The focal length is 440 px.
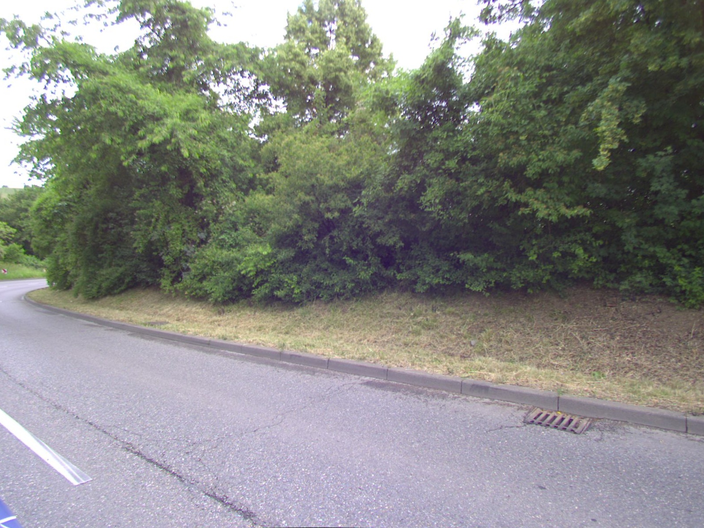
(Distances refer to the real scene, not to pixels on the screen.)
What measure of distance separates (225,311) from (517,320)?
23.3 ft

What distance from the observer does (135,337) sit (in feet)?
31.0

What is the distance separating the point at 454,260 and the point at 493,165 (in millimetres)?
1956

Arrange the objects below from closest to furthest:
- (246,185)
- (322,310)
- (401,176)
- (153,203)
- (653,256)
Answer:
(653,256), (401,176), (322,310), (153,203), (246,185)

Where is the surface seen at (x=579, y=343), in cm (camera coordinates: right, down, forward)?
(306, 105, 621)

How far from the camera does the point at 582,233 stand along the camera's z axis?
6.61m

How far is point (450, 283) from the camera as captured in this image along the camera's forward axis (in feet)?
26.3

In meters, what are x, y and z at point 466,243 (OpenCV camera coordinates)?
(2.08, -0.36, 8.22)

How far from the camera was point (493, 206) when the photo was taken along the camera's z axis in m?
6.98

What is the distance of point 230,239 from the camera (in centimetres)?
1243

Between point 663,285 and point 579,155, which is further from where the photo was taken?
point 663,285

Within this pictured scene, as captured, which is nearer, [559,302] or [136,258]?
[559,302]

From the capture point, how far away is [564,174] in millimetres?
6434

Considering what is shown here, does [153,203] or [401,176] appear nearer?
[401,176]

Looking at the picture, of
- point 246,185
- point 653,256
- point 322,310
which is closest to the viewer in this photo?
point 653,256

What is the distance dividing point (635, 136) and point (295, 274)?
22.3 feet

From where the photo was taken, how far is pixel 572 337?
20.7ft

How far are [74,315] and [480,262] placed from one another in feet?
42.3

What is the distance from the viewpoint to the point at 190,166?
12046 millimetres

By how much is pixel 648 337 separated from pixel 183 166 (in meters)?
11.8

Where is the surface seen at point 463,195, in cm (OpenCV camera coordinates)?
(191, -115, 776)

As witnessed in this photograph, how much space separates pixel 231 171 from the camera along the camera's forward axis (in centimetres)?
1357

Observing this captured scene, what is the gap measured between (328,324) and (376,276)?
138cm
